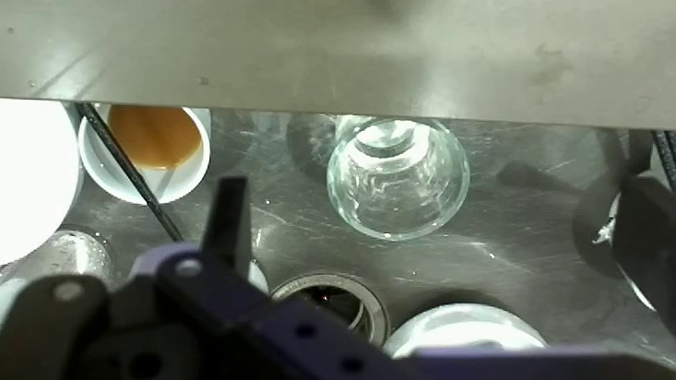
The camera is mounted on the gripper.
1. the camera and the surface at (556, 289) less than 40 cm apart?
No.
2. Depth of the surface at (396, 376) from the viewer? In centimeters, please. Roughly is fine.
8
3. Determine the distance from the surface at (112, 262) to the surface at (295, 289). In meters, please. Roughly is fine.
0.16
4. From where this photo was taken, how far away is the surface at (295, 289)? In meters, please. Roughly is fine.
0.61
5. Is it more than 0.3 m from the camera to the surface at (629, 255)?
No.
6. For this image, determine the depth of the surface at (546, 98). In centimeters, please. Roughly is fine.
33
